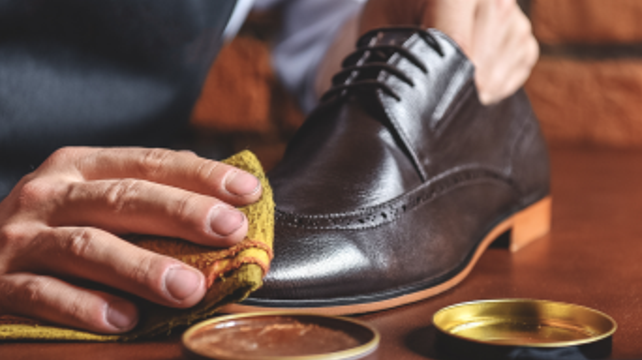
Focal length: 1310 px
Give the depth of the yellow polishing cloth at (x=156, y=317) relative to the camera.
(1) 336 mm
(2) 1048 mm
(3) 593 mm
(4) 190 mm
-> (3)
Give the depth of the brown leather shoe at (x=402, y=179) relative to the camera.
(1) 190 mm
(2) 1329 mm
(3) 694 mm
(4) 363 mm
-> (3)
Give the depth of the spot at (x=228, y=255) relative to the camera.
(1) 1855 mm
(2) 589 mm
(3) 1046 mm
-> (2)
